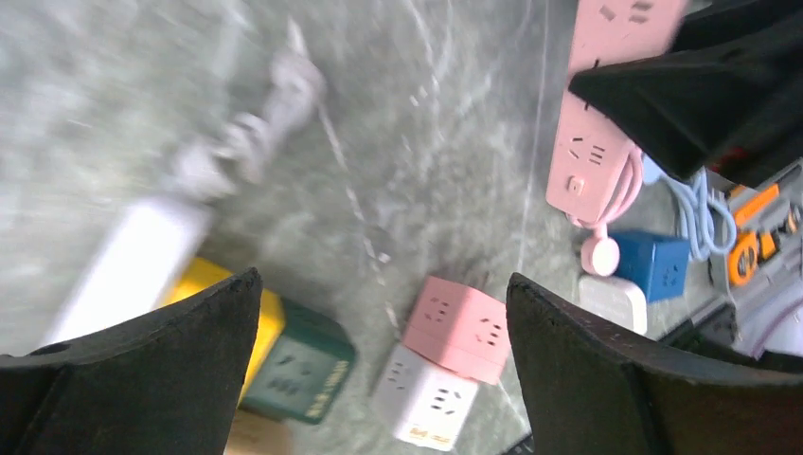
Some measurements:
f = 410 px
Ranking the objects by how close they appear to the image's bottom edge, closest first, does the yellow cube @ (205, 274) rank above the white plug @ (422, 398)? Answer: no
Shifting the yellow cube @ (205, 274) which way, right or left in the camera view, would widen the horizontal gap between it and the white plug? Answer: left
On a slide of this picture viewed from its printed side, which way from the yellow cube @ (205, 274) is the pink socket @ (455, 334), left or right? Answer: right
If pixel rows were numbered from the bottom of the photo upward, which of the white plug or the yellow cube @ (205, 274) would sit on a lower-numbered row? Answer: the white plug
